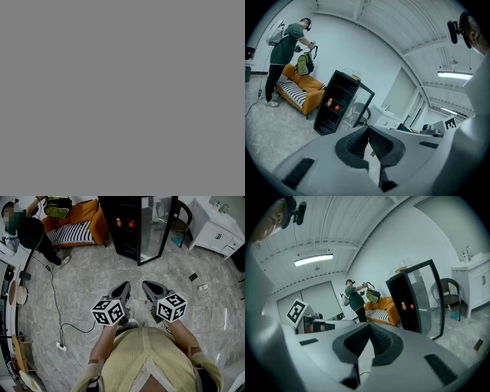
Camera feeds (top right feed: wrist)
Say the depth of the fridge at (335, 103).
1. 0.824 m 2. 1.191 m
1
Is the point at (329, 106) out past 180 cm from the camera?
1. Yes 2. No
2
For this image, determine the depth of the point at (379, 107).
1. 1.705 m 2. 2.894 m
1
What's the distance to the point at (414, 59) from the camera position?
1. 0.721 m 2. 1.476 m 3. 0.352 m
2
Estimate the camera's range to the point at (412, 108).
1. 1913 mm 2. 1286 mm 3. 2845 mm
3
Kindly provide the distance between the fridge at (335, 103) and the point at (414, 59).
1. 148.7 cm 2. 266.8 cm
2
